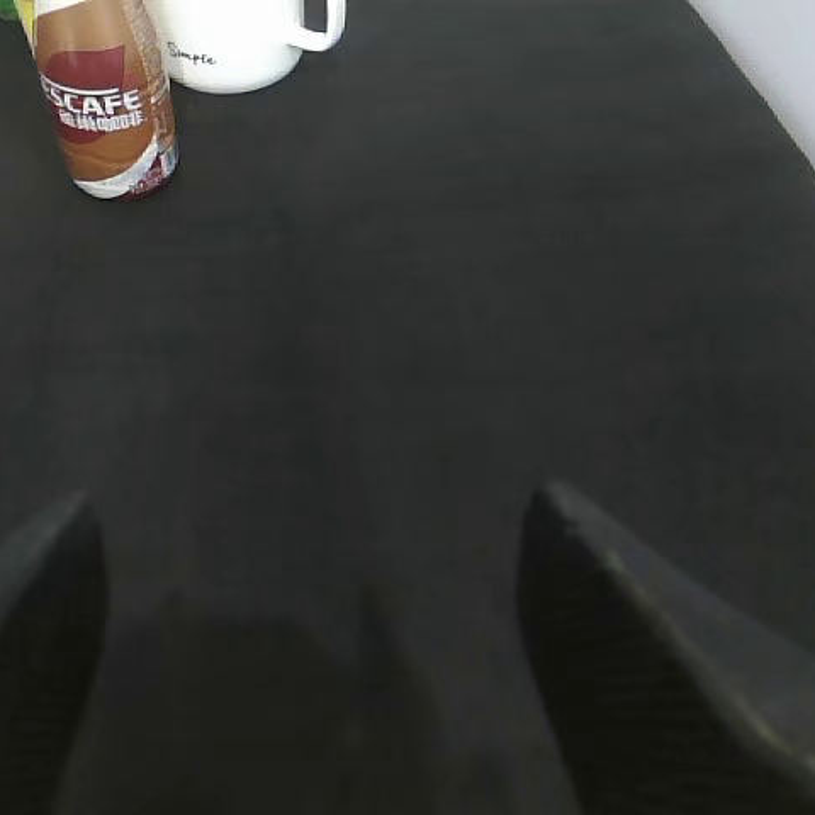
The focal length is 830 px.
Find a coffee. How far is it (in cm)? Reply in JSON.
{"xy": [107, 106], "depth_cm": 34.7}
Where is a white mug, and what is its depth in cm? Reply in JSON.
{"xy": [233, 41], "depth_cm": 42.8}
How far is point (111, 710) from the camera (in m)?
0.262
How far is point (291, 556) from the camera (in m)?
0.290
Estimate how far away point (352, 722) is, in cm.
25.9
